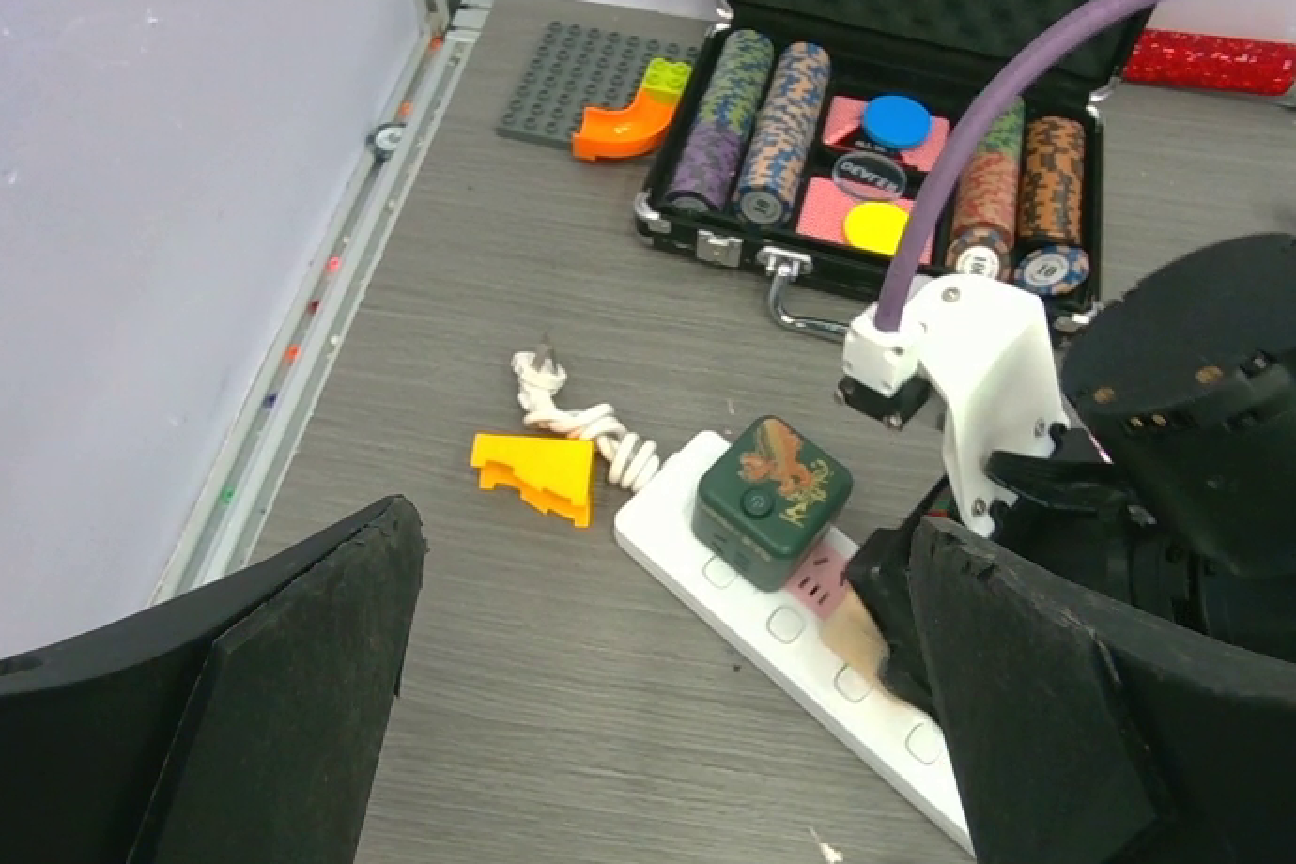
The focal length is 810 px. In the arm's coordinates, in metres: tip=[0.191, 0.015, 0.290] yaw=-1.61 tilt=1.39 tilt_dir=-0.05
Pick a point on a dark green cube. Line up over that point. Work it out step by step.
Dark green cube: at (774, 487)
Where the gripper would land: (647, 755)
Offset right in the image: about 0.055 m
Offset up in the image: about 0.103 m
Image right, in the arm's axes = (cos(yaw), sin(yaw)) = (cos(-1.61), sin(-1.61)) = (-0.039, -0.999)
Image up, in the arm's axes = (-sin(yaw), cos(yaw)) = (0.999, -0.039)
Move = offset right * image right + offset up * image up = 0.055 * (-0.039, -0.999) + 0.103 * (0.999, -0.039) = (0.101, -0.059) m
Target = tip + move = (0.191, 0.015) + (0.101, -0.059) = (0.292, -0.044) m
Distance to move = sqrt(0.101^2 + (-0.059)^2) = 0.117 m
Lined up before the move (within 0.02 m)? 0.117 >= 0.02, so no
